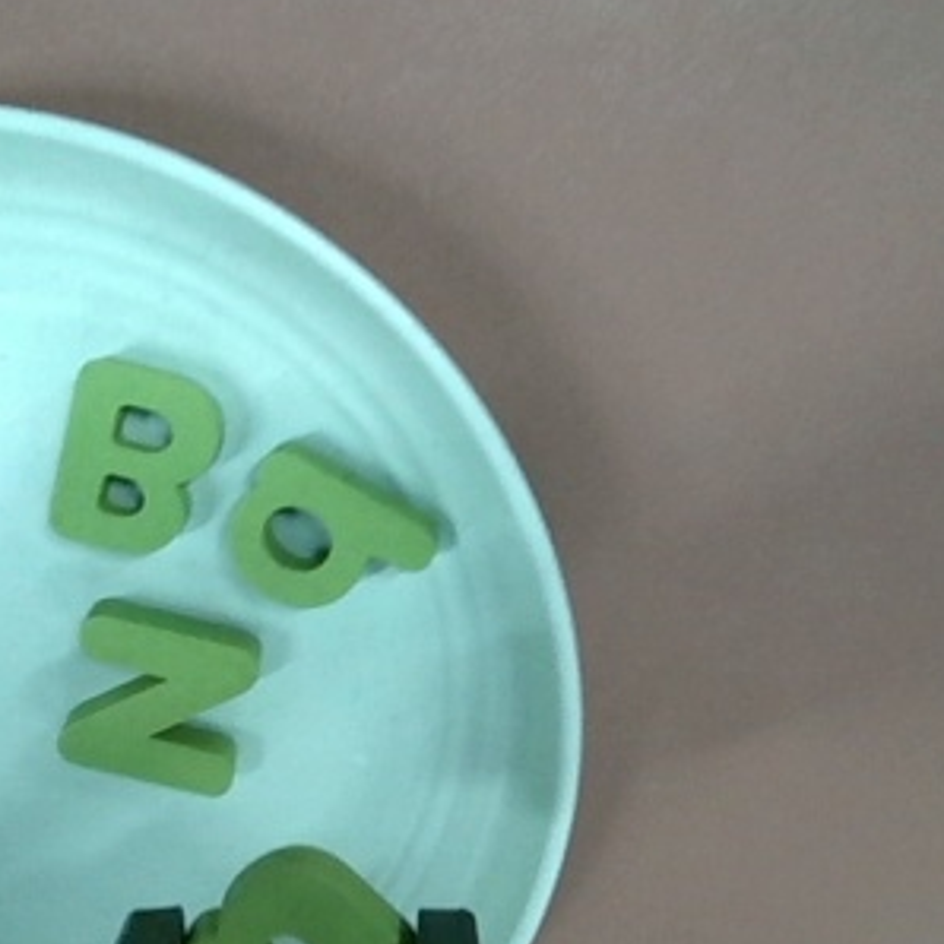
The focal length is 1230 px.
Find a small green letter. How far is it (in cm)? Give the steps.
Pixel: (144, 432)
Opposite edges: (114, 550), (159, 371)
Size in the image = √((159 − 114)² + (550 − 371)²) = 185 px
Physical size ≈ 3.0 cm
Depth = focal length × physical size ÷ size in the image = 1230 × 3.0 ÷ 185 = 19.9 cm
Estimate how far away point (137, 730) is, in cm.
21.3
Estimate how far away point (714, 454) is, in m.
0.214
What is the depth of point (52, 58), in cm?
20.0
